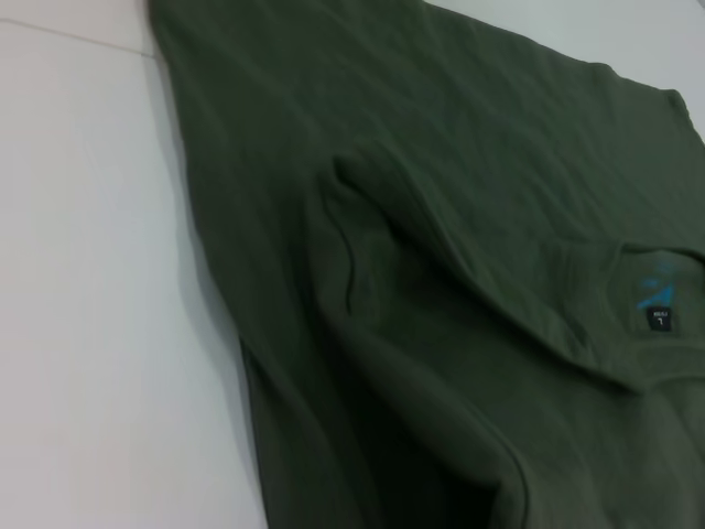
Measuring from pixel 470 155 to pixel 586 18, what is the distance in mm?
361

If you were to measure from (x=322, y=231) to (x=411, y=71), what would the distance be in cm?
17.9

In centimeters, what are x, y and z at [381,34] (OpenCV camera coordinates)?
(2.2, -14.2, 41.0)

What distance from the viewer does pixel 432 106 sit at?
0.39 meters

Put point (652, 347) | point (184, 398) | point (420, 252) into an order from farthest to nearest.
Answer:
point (652, 347) → point (420, 252) → point (184, 398)

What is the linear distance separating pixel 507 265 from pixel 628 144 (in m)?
0.23

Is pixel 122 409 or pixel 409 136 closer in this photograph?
pixel 122 409

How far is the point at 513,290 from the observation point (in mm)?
311

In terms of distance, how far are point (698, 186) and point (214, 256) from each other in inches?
16.92

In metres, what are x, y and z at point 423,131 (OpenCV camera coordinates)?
(0.043, -0.075, 0.368)

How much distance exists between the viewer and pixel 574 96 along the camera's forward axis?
502mm

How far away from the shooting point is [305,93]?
0.34m

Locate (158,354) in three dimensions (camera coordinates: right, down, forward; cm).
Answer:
(-6.0, 2.7, 21.5)

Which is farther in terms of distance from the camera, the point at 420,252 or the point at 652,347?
the point at 652,347

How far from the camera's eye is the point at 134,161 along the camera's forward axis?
0.849ft

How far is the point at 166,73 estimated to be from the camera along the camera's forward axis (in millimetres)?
298

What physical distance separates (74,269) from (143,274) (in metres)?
0.02

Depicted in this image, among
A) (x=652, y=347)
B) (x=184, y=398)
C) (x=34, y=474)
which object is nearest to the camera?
(x=34, y=474)

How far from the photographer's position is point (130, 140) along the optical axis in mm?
264

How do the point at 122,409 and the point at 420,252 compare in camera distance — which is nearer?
the point at 122,409

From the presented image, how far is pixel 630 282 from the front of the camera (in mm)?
379

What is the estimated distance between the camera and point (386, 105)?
1.199 feet

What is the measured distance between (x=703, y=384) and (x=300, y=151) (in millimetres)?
242
